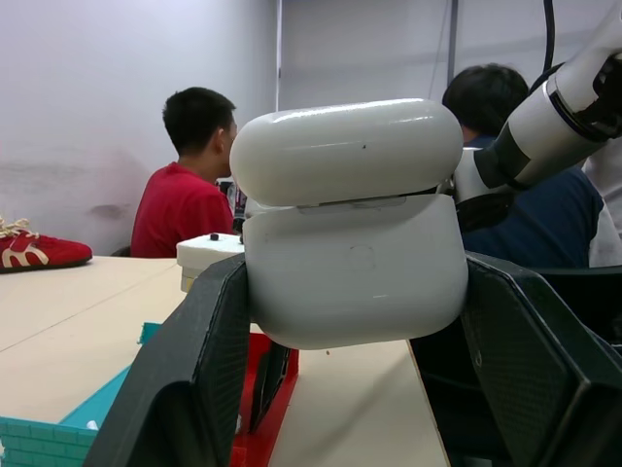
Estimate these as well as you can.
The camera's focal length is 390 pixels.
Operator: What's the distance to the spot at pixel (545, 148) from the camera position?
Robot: 28.8 centimetres
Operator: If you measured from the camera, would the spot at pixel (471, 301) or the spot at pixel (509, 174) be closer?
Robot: The spot at pixel (471, 301)
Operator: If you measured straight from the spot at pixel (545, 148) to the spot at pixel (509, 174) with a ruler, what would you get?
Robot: 3.7 centimetres
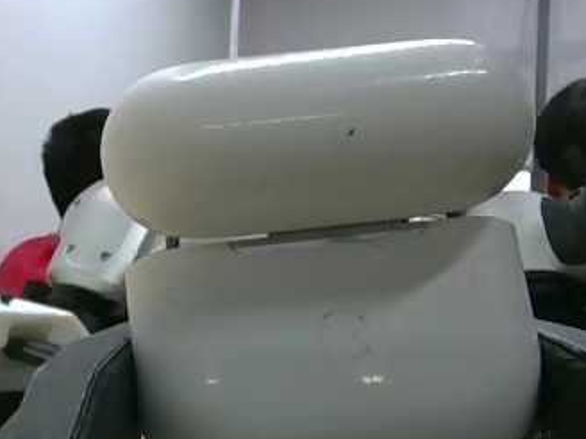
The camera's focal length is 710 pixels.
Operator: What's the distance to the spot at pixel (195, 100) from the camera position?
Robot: 8.3 centimetres
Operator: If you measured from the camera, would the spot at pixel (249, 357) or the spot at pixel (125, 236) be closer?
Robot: The spot at pixel (249, 357)
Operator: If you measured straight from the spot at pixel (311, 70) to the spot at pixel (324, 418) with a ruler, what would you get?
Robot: 4.1 centimetres
